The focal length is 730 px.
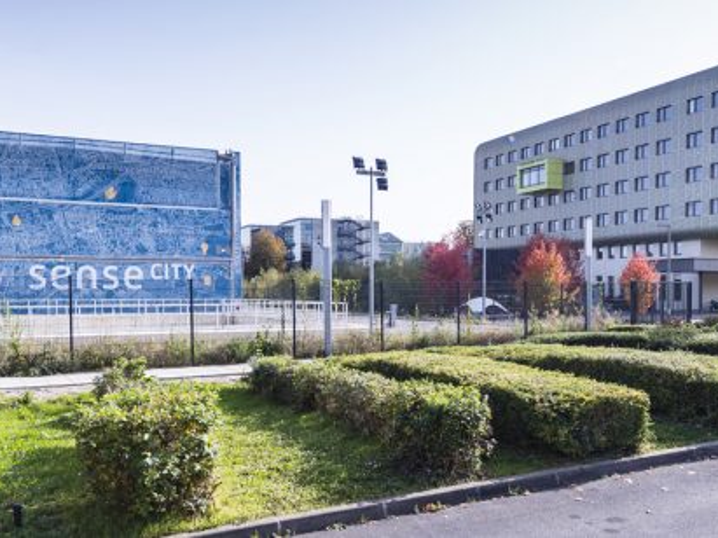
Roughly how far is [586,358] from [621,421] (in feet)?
10.5

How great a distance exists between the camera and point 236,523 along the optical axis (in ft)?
19.1

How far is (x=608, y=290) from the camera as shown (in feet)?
181

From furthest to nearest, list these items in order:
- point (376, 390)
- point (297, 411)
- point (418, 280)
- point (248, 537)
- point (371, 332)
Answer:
1. point (418, 280)
2. point (371, 332)
3. point (297, 411)
4. point (376, 390)
5. point (248, 537)

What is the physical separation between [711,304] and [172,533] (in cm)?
5137

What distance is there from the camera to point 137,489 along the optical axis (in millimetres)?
5757

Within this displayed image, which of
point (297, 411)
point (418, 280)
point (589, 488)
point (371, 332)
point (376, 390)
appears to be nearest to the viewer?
point (589, 488)

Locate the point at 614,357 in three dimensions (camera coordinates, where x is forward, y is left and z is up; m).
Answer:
(10.69, -3.81, -1.32)

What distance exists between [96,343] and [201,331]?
398cm

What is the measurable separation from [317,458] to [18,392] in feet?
25.7

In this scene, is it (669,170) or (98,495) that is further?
(669,170)

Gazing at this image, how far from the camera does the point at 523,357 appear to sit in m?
11.6

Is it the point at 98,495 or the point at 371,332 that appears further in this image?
the point at 371,332

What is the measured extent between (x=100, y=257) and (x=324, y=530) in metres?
38.7

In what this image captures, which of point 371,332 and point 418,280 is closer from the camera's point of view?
point 371,332

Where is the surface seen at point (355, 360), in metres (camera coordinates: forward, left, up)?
(11.55, 0.04, -1.45)

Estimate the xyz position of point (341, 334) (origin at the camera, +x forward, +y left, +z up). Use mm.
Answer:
(19518, 445, -1746)

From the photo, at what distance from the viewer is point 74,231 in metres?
41.6

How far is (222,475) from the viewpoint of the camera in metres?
6.89

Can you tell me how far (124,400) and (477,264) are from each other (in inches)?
2204

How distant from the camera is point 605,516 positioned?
20.1 ft

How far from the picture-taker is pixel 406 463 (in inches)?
280

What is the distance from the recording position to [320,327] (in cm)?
2001
